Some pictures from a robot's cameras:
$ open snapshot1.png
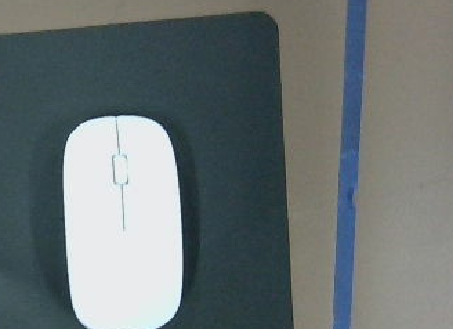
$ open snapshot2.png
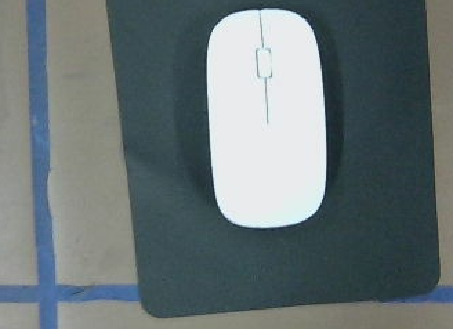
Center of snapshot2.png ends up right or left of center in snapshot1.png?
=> Left
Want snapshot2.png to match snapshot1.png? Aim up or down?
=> Up
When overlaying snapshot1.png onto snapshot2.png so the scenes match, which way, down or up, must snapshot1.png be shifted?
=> Up
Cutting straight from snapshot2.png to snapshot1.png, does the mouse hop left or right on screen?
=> Left
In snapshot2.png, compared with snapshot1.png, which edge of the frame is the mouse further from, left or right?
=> Left
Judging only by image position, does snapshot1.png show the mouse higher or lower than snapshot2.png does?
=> Lower
